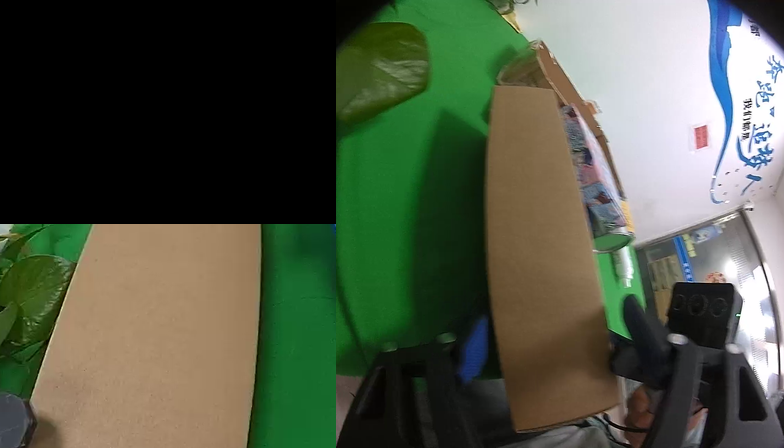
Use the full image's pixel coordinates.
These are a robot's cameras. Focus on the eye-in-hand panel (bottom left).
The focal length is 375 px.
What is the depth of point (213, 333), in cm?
13.8
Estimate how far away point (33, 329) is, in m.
0.290
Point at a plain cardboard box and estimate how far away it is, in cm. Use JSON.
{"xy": [148, 364], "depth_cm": 13.3}
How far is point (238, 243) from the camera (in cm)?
15.5
